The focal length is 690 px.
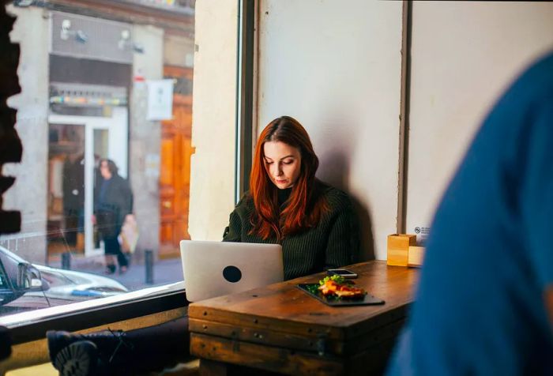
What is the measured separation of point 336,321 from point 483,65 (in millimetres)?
890

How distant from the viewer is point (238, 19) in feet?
12.3

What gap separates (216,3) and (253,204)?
119 centimetres

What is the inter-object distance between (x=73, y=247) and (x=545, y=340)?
3.29 m

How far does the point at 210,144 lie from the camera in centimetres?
387

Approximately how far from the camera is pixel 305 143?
335cm

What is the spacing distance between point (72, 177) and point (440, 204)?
328 centimetres

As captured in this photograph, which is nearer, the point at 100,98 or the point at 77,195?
the point at 77,195

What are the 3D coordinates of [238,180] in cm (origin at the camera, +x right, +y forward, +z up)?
(-21, 379, 4)

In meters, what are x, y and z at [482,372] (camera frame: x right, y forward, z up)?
(0.21, 0.71, -0.19)

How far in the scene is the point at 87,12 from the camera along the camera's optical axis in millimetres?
5461

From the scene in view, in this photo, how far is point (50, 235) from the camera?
3.16 m

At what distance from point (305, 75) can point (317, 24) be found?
0.86 ft

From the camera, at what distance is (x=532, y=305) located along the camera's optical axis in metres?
0.69

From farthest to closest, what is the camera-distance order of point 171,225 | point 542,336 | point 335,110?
point 171,225 → point 335,110 → point 542,336

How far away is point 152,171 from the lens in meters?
8.88

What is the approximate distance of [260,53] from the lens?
149 inches

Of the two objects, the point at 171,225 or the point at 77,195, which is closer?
the point at 77,195

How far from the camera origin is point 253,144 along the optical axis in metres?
3.80

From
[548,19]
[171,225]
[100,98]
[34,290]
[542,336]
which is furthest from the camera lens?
[171,225]

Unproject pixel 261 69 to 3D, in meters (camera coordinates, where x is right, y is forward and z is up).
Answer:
(-0.08, 3.78, 0.65)

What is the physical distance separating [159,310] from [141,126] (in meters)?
5.11
